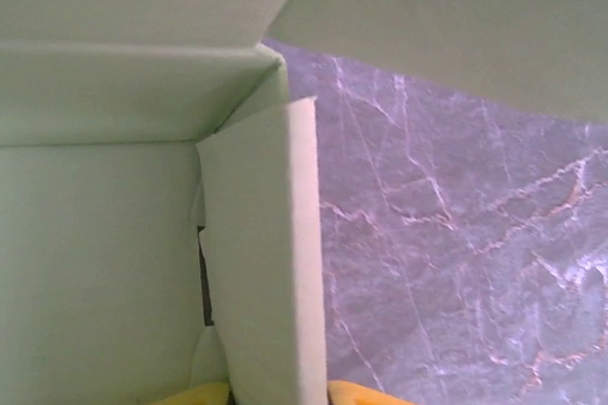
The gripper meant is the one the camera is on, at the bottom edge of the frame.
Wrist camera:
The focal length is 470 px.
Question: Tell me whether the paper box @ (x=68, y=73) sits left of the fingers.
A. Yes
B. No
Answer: A. Yes

